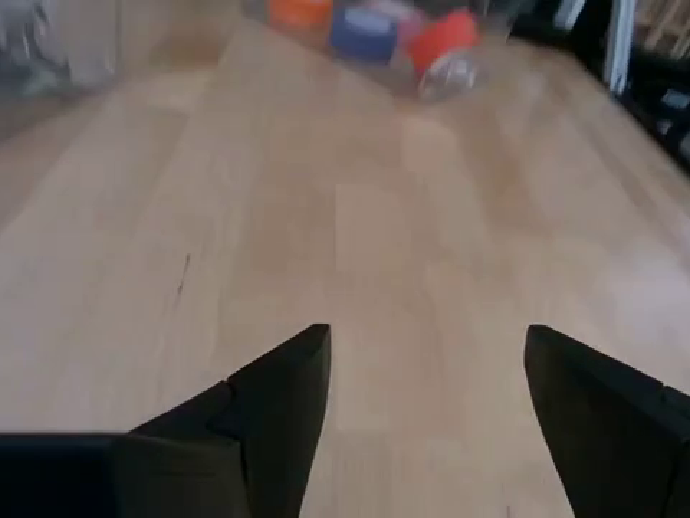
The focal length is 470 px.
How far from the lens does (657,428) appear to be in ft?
0.191

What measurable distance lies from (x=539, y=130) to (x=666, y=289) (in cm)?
19.3

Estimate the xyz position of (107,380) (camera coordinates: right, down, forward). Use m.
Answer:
(-0.082, 0.042, 0.166)

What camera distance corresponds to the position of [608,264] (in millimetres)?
279

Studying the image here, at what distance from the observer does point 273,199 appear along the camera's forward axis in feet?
0.845

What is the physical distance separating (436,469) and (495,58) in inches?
19.67

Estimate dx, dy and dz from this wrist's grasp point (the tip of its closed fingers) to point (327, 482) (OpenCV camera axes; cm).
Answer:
(-2.5, 5.4, 4.6)

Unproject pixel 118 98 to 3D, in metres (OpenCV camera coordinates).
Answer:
(-0.138, -0.098, 0.297)

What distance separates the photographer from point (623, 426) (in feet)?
0.215

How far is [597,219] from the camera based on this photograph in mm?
315

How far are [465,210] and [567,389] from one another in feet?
0.709

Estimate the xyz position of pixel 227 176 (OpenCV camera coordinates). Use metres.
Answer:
(-0.064, -0.046, 0.264)

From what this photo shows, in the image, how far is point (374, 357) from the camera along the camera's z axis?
0.638 feet

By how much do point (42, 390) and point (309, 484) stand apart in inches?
3.67

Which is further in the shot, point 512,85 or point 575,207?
point 512,85

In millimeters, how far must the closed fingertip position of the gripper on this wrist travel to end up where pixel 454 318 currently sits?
117

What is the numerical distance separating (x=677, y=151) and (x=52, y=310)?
525mm

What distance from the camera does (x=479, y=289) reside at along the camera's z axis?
0.781 feet

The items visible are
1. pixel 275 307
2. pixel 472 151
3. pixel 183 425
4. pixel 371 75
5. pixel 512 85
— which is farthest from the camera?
pixel 512 85

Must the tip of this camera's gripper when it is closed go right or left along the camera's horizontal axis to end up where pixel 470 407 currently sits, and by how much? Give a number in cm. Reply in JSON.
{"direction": "right", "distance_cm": 3.2}

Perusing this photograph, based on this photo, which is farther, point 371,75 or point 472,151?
point 371,75

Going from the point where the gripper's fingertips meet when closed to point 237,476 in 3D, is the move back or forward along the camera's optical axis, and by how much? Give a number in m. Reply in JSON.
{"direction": "back", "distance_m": 0.050}

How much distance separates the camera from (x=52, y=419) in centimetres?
15.4

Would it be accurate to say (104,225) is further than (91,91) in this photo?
No

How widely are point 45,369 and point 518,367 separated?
18.5 cm

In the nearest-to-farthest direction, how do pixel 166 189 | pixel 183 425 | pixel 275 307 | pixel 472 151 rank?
1. pixel 183 425
2. pixel 275 307
3. pixel 166 189
4. pixel 472 151

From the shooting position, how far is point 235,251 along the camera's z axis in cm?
22.3
